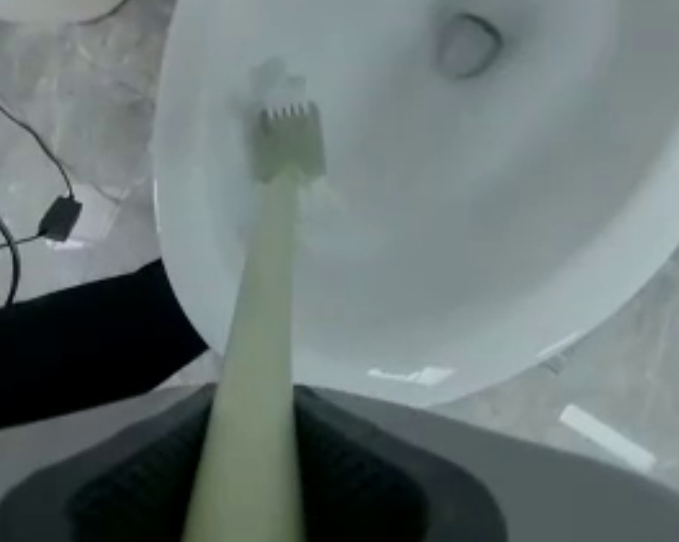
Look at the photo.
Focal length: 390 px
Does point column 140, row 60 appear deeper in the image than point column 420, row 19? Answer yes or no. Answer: yes
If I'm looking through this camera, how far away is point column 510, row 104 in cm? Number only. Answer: 36.3
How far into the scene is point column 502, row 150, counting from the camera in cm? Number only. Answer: 34.9
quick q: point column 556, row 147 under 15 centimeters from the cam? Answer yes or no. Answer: no
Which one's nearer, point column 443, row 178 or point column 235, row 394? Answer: point column 235, row 394
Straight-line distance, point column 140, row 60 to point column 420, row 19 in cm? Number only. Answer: 56.8
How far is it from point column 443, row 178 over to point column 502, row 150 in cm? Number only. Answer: 6.2
